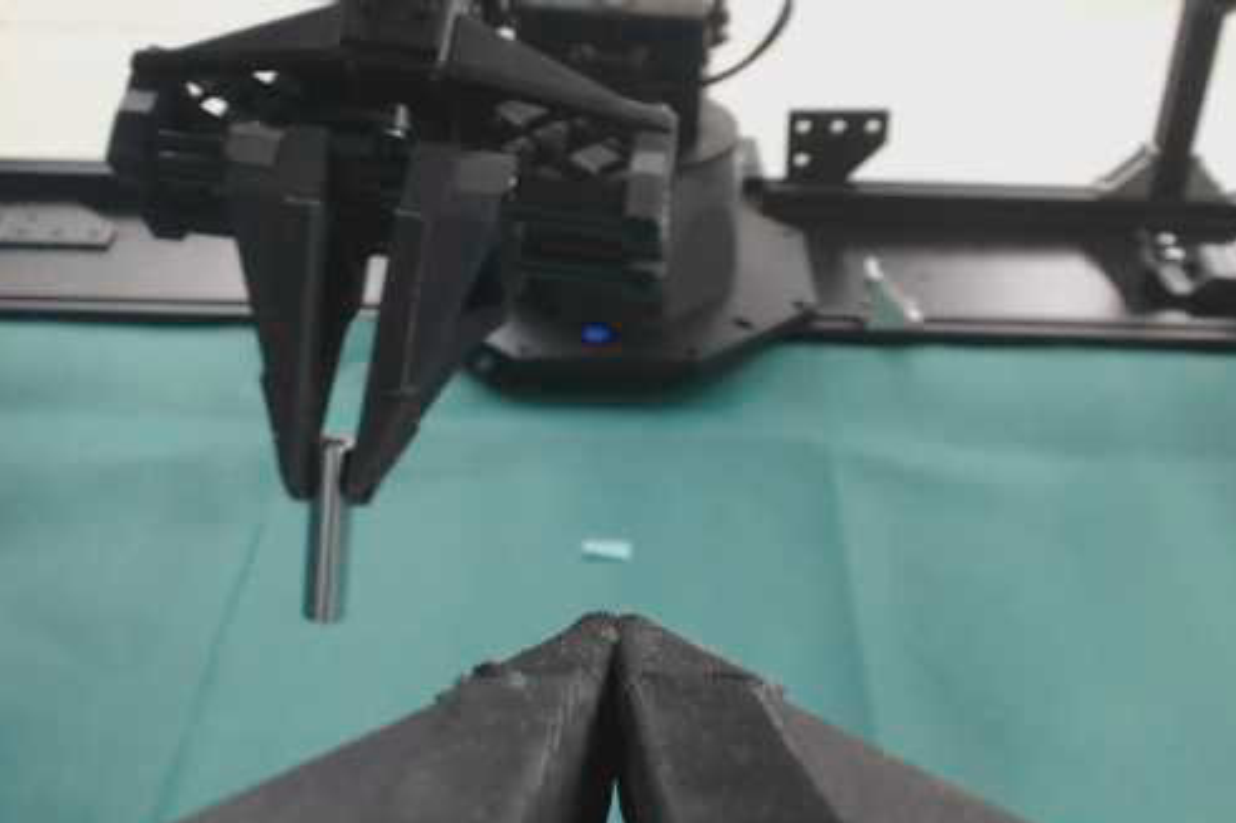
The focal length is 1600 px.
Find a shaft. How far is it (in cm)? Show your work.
Location: (325, 529)
Endpoints: (324, 623), (333, 437)
Apparent size = √((333 − 324)² + (623 − 437)²) = 186 px
Physical size ≈ 4.1 cm
Depth = focal length × physical size / apparent size = 1600 × 4.1 / 186 = 35.3 cm
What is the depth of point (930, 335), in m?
0.757
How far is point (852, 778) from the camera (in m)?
0.077
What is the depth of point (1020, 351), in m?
0.752
